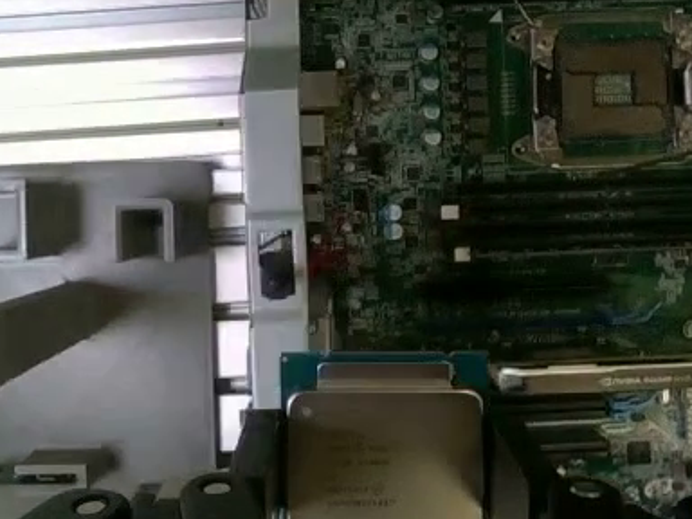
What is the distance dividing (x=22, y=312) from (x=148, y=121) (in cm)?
12.6

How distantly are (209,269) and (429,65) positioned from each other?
15.3cm

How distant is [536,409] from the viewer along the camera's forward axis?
36.2 cm

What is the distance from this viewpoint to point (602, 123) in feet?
1.146

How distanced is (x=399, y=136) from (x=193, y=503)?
271mm

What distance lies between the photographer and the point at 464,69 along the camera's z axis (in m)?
0.349

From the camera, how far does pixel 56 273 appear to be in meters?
0.364

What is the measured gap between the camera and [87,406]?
14.55 inches

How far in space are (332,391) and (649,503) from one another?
293 mm

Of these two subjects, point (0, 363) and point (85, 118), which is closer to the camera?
point (0, 363)

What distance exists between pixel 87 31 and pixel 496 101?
0.214m

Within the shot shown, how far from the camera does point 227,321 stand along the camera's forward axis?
14.68 inches

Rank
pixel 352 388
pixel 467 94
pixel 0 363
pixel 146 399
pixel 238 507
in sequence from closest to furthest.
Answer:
pixel 238 507 < pixel 352 388 < pixel 0 363 < pixel 467 94 < pixel 146 399

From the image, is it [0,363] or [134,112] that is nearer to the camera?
[0,363]

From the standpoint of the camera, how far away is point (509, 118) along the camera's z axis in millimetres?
351

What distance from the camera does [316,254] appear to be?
33.7 centimetres

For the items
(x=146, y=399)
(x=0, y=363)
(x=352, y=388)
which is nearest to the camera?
(x=352, y=388)

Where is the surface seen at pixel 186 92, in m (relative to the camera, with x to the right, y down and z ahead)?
(-0.083, -0.087, 0.363)

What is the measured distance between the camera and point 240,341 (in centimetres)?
37.4

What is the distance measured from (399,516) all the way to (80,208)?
0.278m

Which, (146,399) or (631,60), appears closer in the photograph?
(631,60)

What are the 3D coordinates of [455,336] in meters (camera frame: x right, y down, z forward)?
(0.054, 0.038, 0.359)

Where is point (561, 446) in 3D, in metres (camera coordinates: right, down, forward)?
(0.108, 0.093, 0.364)
